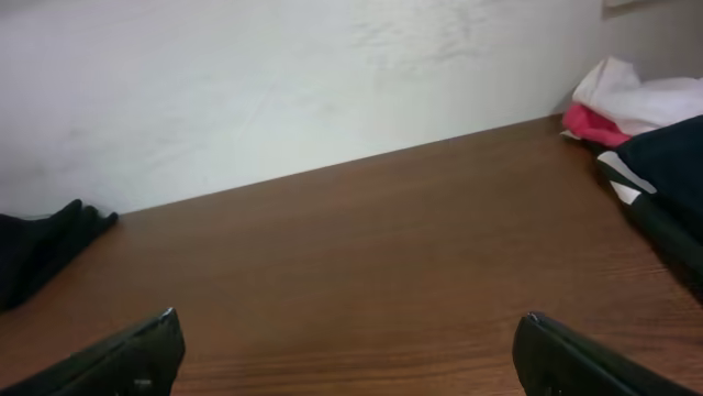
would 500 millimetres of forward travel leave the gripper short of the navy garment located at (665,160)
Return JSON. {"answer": false}
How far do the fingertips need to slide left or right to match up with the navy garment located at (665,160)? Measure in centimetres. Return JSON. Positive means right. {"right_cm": 29.8}
